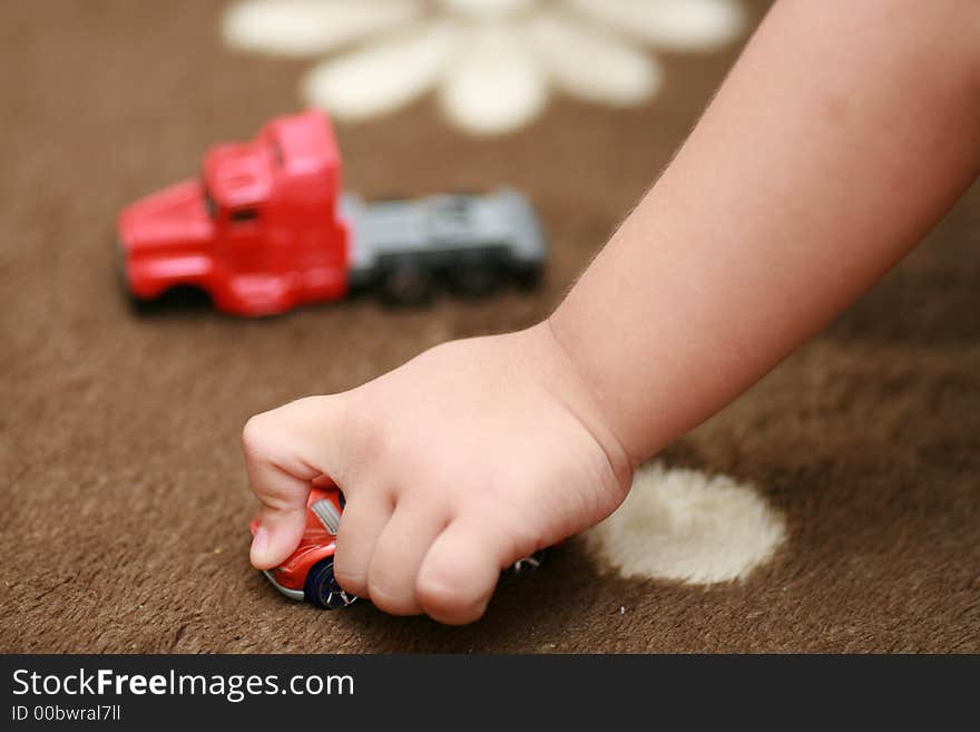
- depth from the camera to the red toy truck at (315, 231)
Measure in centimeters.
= 38.8
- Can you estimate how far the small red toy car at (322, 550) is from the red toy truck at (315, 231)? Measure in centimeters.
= 10.7
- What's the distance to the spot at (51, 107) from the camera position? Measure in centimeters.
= 45.3
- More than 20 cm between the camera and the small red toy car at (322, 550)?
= Yep.
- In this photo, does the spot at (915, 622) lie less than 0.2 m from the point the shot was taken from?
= Nope.
